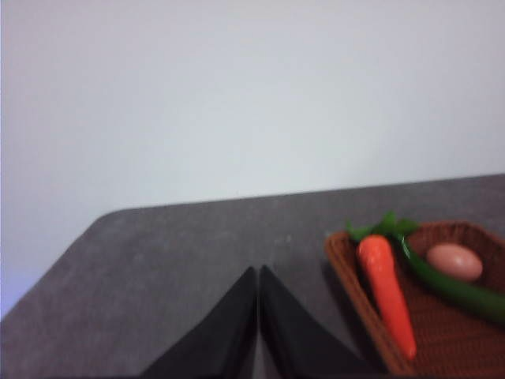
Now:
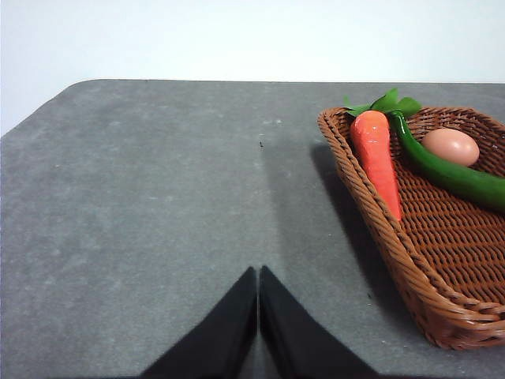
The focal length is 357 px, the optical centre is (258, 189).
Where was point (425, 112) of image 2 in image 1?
[424, 228]
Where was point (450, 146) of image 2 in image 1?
[453, 262]
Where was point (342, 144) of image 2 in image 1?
[348, 275]
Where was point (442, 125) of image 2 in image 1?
[442, 240]
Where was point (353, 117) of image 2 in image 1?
[357, 242]
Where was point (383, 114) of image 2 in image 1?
[384, 237]
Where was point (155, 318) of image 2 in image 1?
out of view
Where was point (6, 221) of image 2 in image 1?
out of view
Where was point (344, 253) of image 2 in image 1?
out of view
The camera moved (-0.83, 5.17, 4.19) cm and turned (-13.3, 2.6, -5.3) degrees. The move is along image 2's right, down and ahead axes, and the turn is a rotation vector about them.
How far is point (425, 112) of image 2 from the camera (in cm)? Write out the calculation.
In image 1: (424, 228)
Lens distortion: small
With the camera's turn undone = (424, 228) rotated by (13.3, -2.6, 5.3) degrees = (404, 159)
Parallax in y = 159 - 112 = 47 px
Pixels from centre = 159 - 189 = -30 px
Depth = (focal length · move down - pixels from centre · move ahead) / parallax = (357 · 5.17 - (-30) · 4.19) / 47 = (1845.69 - (-125.7)) / 47 = 1971.39 / 47 = 41.9 cm
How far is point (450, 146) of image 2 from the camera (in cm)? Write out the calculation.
In image 1: (453, 262)
Lens distortion: small
With the camera's turn undone = (453, 262) rotated by (13.3, -2.6, 5.3) degrees = (425, 194)
Parallax in y = 194 - 146 = 48 px
Pixels from centre = 194 - 189 = 5 px
Depth = (focal length · move down - pixels from centre · move ahead) / parallax = (357 · 5.17 - 5 · 4.19) / 48 = (1845.69 - 20.95) / 48 = 1824.74 / 48 = 38.0 cm
